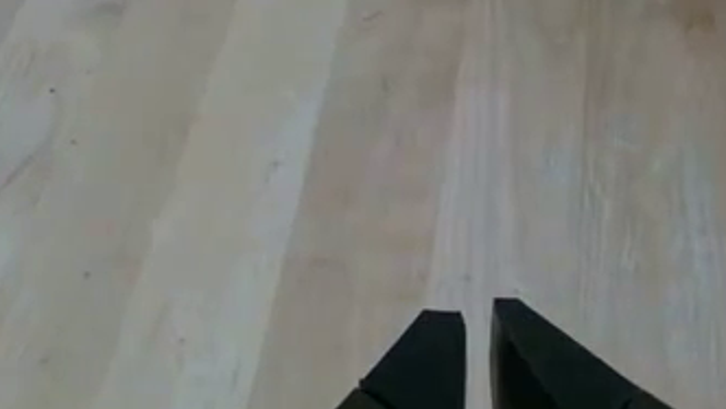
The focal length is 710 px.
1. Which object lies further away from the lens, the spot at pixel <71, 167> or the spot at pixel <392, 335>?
The spot at pixel <71, 167>.
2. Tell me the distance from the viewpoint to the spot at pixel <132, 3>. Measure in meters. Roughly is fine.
0.30 metres.
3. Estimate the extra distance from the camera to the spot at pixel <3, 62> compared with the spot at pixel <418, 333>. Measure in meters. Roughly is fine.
0.20 metres.
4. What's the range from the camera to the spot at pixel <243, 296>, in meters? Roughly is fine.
0.23 metres.
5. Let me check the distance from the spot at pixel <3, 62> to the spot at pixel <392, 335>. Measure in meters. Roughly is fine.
0.20 metres.
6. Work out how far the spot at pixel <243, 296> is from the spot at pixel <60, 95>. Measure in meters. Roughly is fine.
0.12 metres.
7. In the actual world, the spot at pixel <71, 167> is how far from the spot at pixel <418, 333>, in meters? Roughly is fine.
0.21 metres.
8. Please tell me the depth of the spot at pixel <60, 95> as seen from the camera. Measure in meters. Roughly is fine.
0.28 metres.
